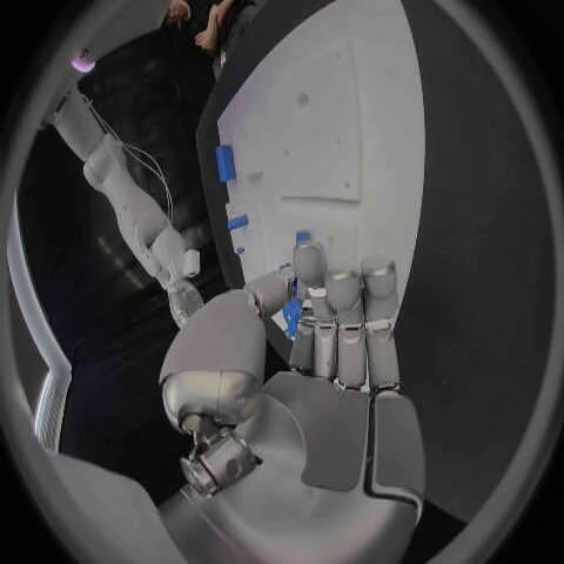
Need the closer of the spot at (405, 213) and the spot at (165, 299) to the camera.
=> spot at (405, 213)
Give me the range from the camera to the spot at (283, 186). Measure in centimetres. Number only.
=> 18.4
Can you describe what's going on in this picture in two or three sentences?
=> A grey and silver robotic hand with jointed fingers reaches over a white surface with a flat pale panel and several small blue pieces on it. A white robot arm stands to the left against a dark background. Part of a person can be seen at the top edge.
Depth check: which is nearer the camera, the point at (353, 131) or the spot at (277, 142)?
=> point at (353, 131)
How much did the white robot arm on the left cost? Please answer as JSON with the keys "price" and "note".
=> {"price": null, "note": "The photo doesn't show what the arm cost, so I can't tell."}
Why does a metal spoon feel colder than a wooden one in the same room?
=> Metal conducts heat away from your skin faster than wood does.
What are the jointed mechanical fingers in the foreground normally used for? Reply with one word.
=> Grasping
